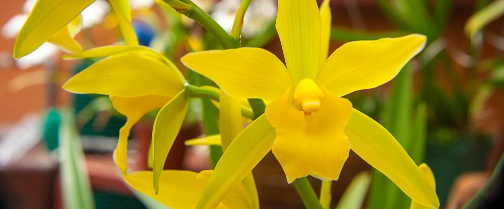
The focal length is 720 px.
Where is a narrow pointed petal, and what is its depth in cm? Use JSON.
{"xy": [123, 49], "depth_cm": 25.5}
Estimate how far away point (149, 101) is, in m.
0.27
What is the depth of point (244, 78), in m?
0.25
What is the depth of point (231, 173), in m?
0.24
